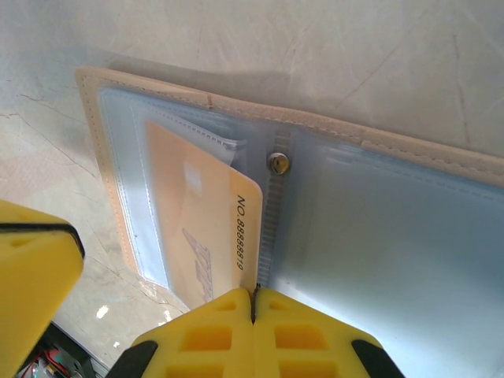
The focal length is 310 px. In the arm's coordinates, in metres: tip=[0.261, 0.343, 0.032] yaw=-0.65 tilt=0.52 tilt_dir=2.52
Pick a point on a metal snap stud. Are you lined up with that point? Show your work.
Metal snap stud: at (276, 163)
Going straight down, the gripper lands at: (281, 266)
Offset right in the image ≈ -0.002 m
Offset up in the image ≈ 0.040 m
Image right, in the arm's axes = (cos(yaw), sin(yaw)) = (cos(-0.65), sin(-0.65)) = (0.796, -0.605)
Image up, in the arm's axes = (-sin(yaw), cos(yaw)) = (0.605, 0.796)
Move = offset right × image right + offset up × image up = -0.002 × (0.796, -0.605) + 0.040 × (0.605, 0.796) = (0.023, 0.033) m
Target = tip + move = (0.261, 0.343) + (0.023, 0.033) = (0.284, 0.376) m
Distance to move = √(0.023² + 0.033²) = 0.040 m
Lined up (within 0.02 m)? 0.040 ≥ 0.02, so no
